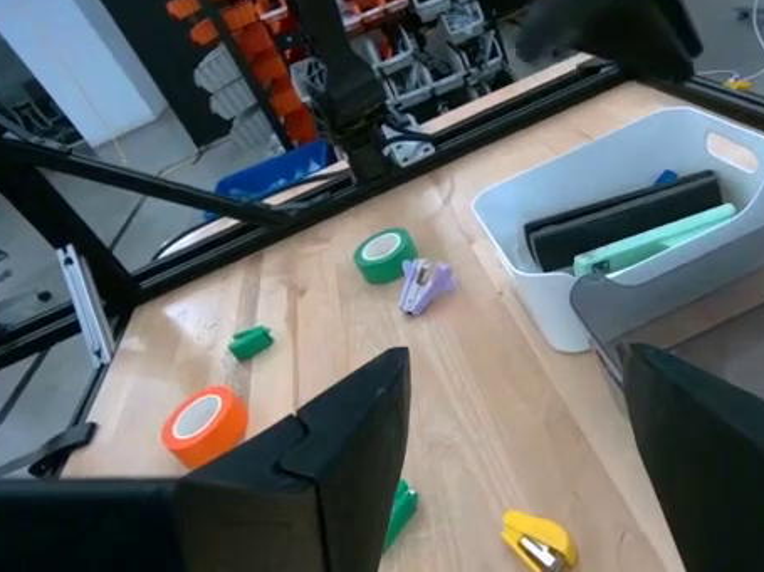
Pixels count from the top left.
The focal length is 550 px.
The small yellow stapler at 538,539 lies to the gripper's right.
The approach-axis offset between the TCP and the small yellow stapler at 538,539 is 0.11 meters.
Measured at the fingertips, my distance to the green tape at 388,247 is 0.44 meters.
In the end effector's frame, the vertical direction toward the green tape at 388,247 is down.
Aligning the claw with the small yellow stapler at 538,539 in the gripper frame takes 0.03 meters to the right and 0.16 meters down.
